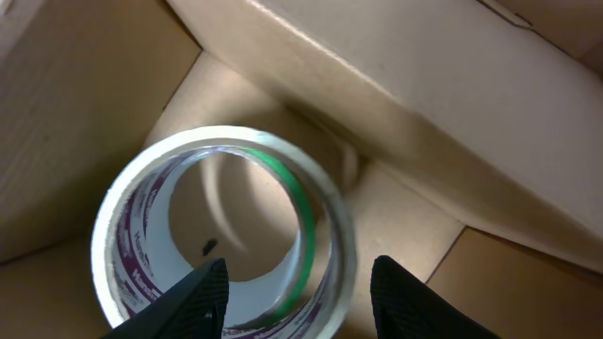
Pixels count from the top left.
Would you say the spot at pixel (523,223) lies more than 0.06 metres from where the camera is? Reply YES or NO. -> YES
